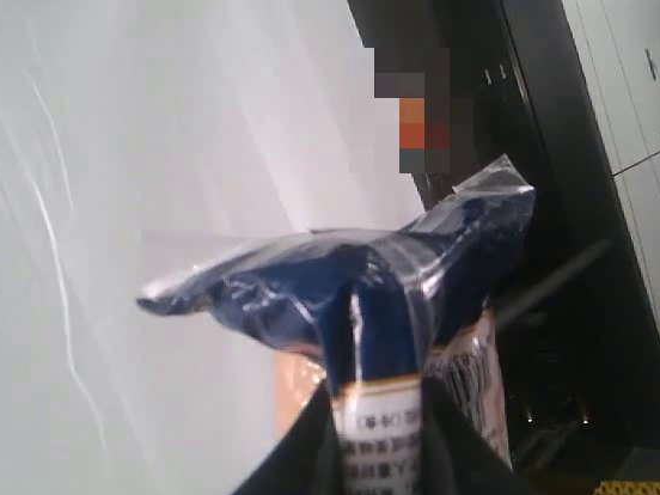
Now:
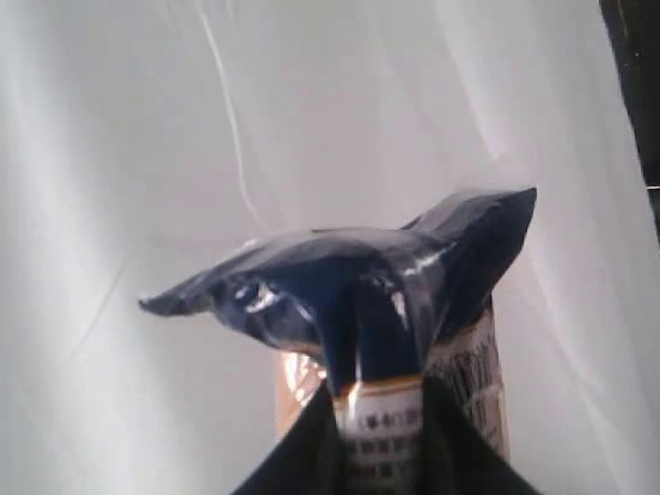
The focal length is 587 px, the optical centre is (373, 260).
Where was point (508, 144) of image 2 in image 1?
hidden
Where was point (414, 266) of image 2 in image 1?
moved
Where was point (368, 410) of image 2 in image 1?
moved
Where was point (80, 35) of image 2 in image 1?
out of view
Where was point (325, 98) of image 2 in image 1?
[169, 263]
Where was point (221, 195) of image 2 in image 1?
[50, 368]
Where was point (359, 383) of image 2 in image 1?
moved
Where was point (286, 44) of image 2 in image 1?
[128, 214]
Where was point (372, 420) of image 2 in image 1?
moved
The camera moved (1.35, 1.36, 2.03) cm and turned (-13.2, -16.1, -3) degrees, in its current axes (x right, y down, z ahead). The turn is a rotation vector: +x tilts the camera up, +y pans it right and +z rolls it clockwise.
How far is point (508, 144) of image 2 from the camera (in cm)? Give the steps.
Same point in image 1: hidden, so can't triangulate
Estimated depth ≈ 51.9 cm
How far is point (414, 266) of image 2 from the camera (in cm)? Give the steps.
Same point in image 1: it moved, so can't triangulate
Estimated depth ≈ 10.0 cm
